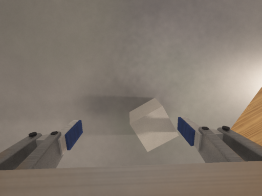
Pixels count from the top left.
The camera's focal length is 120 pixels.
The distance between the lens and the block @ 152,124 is 4.5 inches.
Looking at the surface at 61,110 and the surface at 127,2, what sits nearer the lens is the surface at 127,2.
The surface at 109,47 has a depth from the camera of 5.2 inches.
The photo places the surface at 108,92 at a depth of 5.6 inches.
